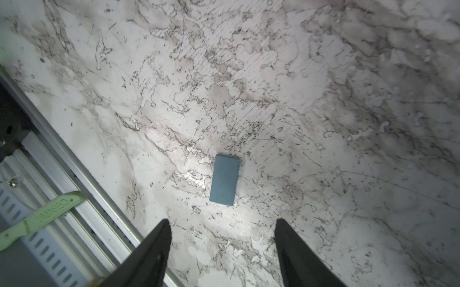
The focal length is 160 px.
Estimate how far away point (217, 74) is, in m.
0.164
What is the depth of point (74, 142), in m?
0.189
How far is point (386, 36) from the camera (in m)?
0.145
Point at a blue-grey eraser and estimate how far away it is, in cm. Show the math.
Position in the image: (226, 163)
Opposite edges: (221, 203), (228, 155)
Size in the image = √((228 − 221)² + (203 − 155)²) = 49 px
Real size ≈ 4.5 cm
Depth = focal length × real size / size in the image = 160 × 4.5 / 49 = 14.7 cm
